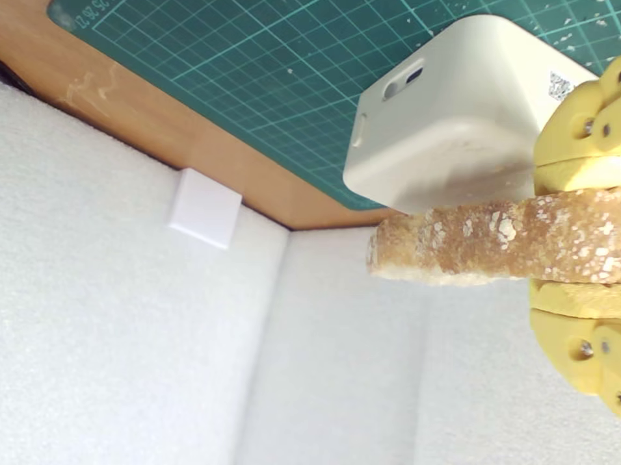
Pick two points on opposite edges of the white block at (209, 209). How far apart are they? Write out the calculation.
True size ≈ 7.8 cm
Opposite edges: (176, 196), (236, 221)
Apparent size = √((236 − 176)² + (221 − 196)²) = 65 px
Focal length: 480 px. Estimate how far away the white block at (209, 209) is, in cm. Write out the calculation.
Depth = focal length × true size ÷ apparent size = 480 × 7.8 ÷ 65 = 57.6 cm
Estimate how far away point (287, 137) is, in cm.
39.1
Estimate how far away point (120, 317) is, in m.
0.485
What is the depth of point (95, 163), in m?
0.475
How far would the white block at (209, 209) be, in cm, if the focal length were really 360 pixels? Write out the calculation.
Depth = focal length × true size ÷ apparent size = 360 × 7.8 ÷ 65 = 43.2 cm
